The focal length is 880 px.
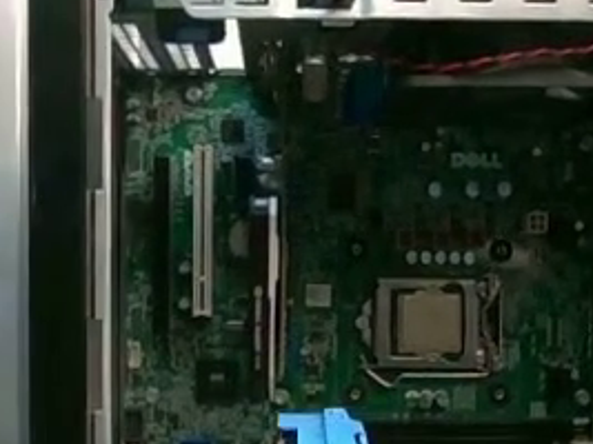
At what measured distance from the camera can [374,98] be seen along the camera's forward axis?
43.9cm

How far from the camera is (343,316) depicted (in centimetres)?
45.0

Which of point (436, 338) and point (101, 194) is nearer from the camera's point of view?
point (101, 194)

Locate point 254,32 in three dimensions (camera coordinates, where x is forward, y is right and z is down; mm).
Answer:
(344, -16, -72)

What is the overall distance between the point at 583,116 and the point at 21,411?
331mm

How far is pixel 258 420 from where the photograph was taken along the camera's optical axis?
446 mm

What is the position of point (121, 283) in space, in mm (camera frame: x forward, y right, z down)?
(447, -90, 31)

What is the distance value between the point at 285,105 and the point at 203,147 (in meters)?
0.047

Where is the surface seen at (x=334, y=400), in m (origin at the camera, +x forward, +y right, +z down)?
(0.446, 0.019, 0.092)

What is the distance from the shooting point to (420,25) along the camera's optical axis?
31.2 centimetres

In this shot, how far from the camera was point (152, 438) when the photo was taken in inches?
17.43

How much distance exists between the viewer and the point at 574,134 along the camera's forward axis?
45.7 centimetres

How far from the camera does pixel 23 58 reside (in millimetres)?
468

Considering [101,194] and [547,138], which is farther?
[547,138]

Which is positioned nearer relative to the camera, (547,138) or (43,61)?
(43,61)

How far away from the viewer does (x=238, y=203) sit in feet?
1.471

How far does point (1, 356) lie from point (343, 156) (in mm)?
209

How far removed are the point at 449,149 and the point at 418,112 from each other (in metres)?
0.028

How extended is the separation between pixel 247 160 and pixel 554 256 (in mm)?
165

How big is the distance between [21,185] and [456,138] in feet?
0.750

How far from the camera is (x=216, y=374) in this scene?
1.459 ft
